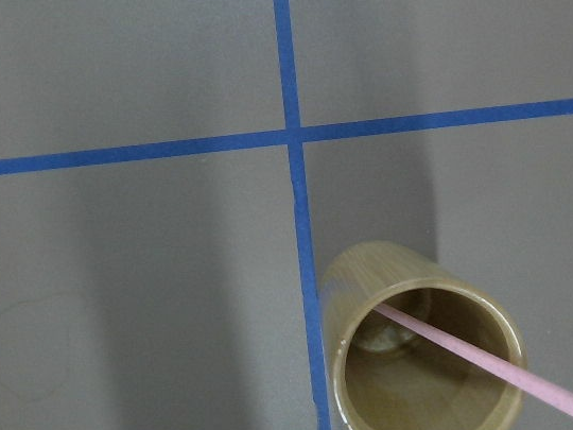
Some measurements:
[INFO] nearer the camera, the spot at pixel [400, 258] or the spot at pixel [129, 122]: The spot at pixel [400, 258].
